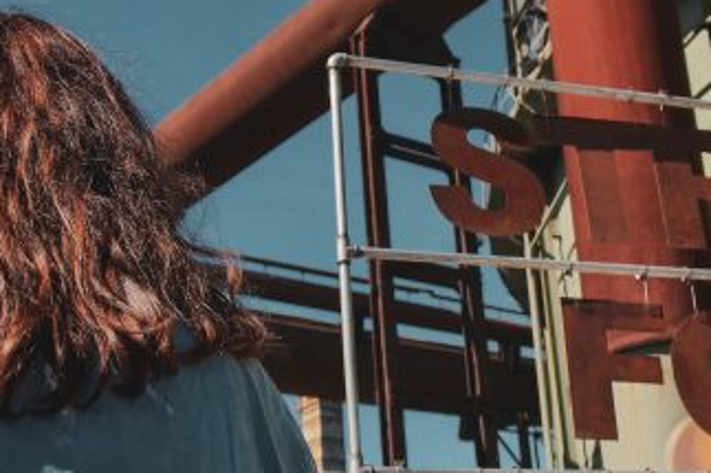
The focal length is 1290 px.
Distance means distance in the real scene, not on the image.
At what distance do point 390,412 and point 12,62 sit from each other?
6.55m

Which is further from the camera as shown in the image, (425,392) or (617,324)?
(425,392)

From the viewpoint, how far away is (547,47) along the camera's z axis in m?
12.5

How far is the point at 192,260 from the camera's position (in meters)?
1.45

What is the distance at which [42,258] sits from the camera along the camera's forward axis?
4.17 feet

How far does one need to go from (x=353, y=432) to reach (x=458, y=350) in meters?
12.9

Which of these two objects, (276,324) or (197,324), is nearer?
(197,324)

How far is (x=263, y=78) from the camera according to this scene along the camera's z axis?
11.3m

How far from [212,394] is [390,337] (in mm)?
7070

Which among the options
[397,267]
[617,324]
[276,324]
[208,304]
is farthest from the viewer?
[276,324]

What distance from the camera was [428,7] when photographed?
33.5 feet

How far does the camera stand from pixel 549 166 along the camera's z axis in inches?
531

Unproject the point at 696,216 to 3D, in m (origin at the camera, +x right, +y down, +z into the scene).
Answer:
(1.05, -0.06, 3.93)

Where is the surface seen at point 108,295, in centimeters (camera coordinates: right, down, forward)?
(-24, 6, 128)

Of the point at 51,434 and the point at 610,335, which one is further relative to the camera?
the point at 610,335

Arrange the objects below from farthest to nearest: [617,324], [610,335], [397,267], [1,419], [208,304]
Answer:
[397,267]
[610,335]
[617,324]
[208,304]
[1,419]

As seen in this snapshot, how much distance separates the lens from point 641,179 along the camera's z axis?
13.9ft

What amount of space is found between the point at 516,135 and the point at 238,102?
784 centimetres

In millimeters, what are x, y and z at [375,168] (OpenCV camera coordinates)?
(151, -513, 9718)

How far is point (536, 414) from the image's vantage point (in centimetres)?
1686

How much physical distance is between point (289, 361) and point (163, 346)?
45.2ft

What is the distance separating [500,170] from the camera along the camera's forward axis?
3.85m

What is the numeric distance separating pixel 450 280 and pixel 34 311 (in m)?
9.87
